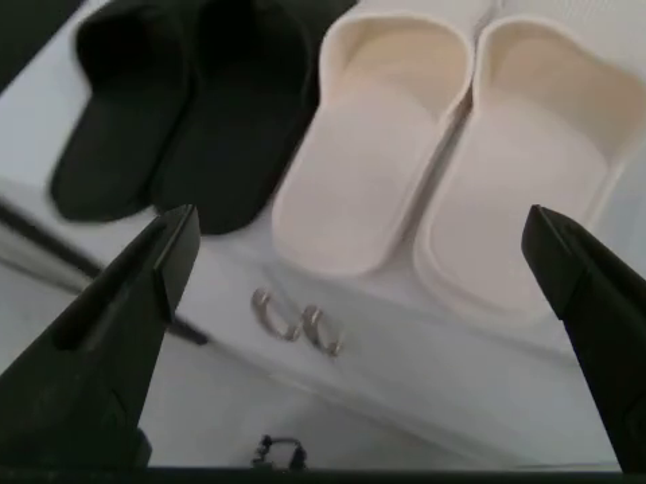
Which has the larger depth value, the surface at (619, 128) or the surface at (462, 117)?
The surface at (462, 117).
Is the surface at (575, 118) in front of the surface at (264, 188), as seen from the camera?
Yes.
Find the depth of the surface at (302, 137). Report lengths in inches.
12.0 inches.
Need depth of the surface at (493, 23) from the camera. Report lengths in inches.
9.1 inches.
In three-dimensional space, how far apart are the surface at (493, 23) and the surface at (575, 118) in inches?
2.8 inches.
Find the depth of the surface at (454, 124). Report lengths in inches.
10.5 inches.
